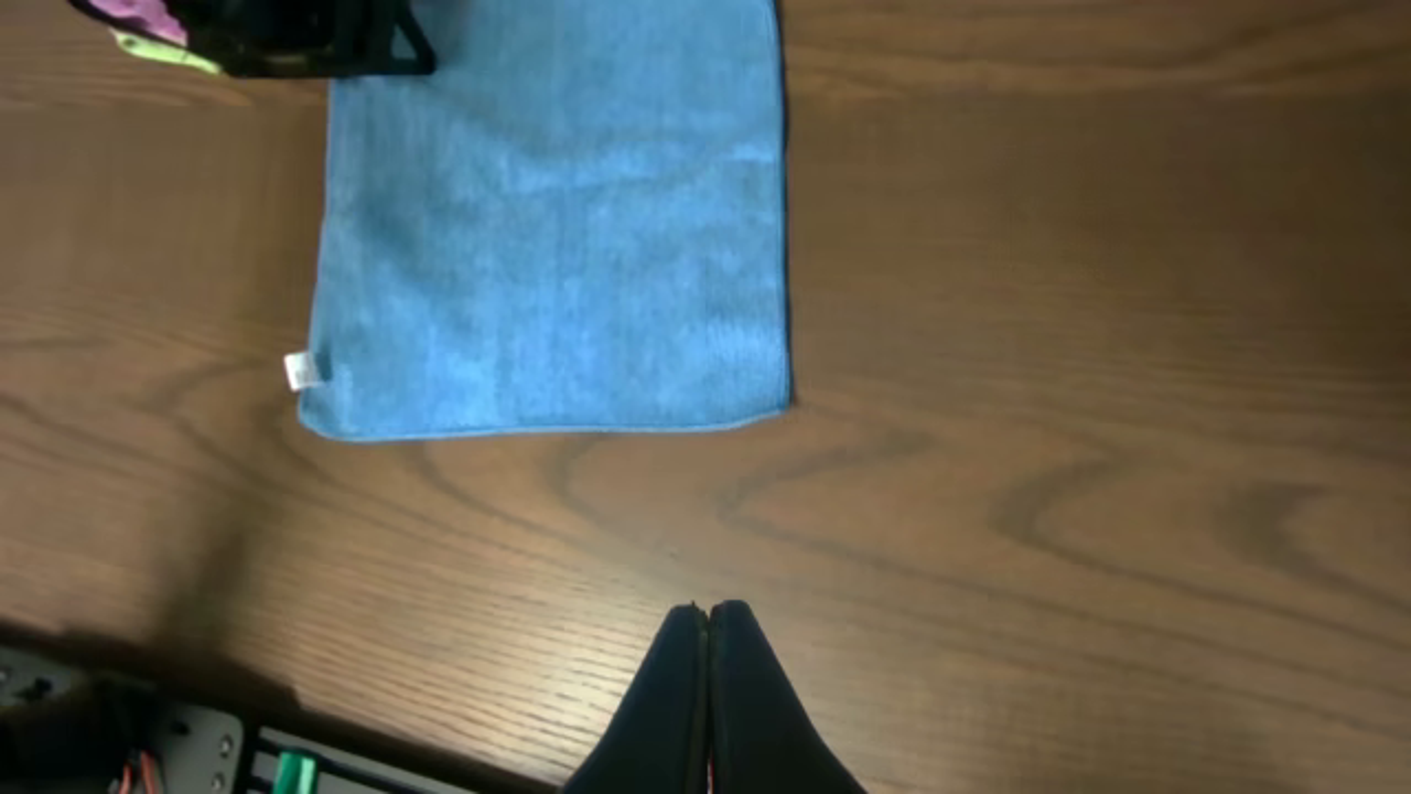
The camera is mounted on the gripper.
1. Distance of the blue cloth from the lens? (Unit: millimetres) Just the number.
414
